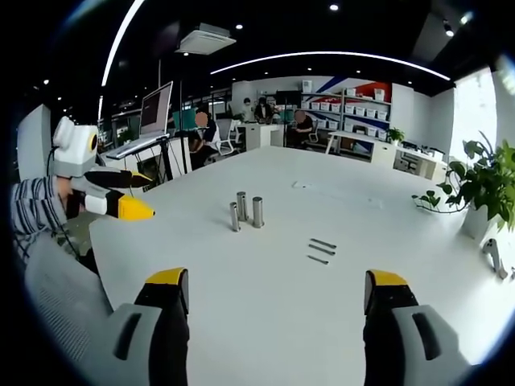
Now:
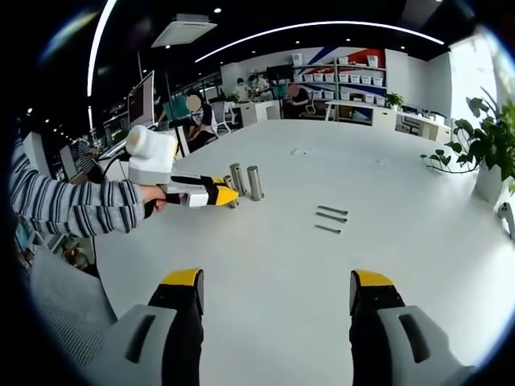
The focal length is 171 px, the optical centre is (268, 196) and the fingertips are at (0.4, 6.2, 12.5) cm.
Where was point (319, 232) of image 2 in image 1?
[309, 262]
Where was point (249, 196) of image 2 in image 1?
[250, 222]
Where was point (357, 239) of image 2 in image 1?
[343, 270]
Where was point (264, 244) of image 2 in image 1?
[261, 266]
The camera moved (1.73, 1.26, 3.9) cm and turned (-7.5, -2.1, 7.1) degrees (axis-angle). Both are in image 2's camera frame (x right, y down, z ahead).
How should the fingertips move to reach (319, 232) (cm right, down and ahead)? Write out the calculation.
In image 1: (309, 262)
Lens distortion: small
Without the rotation = (309, 262) rotated by (7.5, 2.1, -7.1) degrees = (320, 232)
Shift in x = 320 - 319 = 1 px, too small to triangulate
Depth ≈ 23.7 cm
Right of the camera ≈ 7.4 cm
Down from the camera ≈ 5.3 cm
Offset = (right, down, depth) - fingertips = (7.4, 5.3, 23.7) - (0.4, 6.2, 12.5) = (7.0, -0.9, 11.2) cm
Would closing now pinch that exact spot? no
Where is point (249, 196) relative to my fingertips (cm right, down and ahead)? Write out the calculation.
In image 1: (250, 222)
Lens distortion: small
Without the rotation = (250, 222) rotated by (7.5, 2.1, -7.1) degrees = (258, 201)
Shift in x = 258 - 249 = 9 px, too small to triangulate
Depth ≈ 33.7 cm
Right of the camera = (x - centre x) × depth / focal length = (249 - 268) × 33.7 / 171 = -3.7 cm
Down from the camera = (y - centre y) × depth / focal length = (196 - 196) × 33.7 / 171 = 0.0 cm
Offset = (right, down, depth) - fingertips = (-3.7, 0.0, 33.7) - (0.4, 6.2, 12.5) = (-4.1, -6.2, 21.2) cm
Would closing now pinch that exact spot? no
